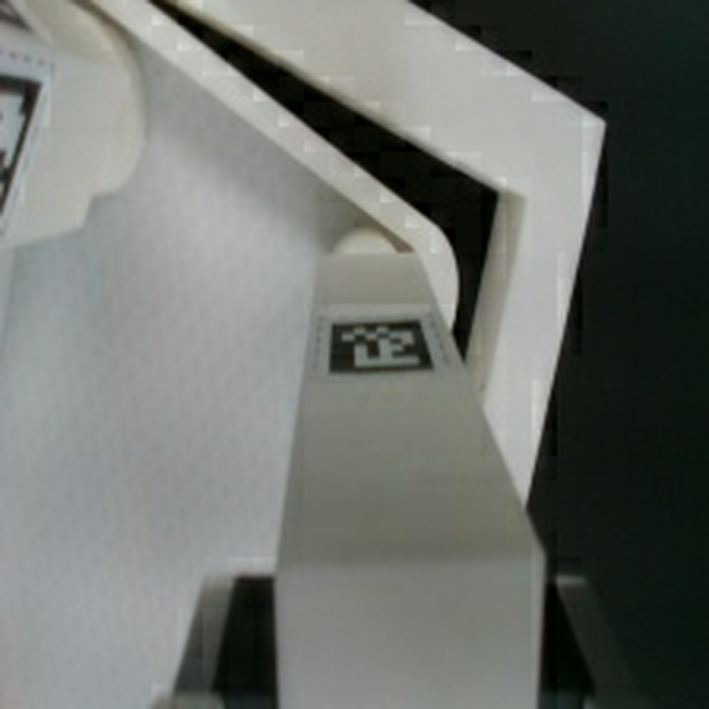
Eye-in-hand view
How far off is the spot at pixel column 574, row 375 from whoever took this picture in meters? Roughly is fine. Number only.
0.20
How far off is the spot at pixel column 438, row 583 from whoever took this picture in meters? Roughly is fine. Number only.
0.06
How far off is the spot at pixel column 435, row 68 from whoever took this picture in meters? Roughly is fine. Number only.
0.15
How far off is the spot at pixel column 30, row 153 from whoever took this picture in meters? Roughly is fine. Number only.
0.13
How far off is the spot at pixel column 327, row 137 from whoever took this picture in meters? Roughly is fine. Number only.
0.18
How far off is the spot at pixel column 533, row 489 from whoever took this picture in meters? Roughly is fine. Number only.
0.20
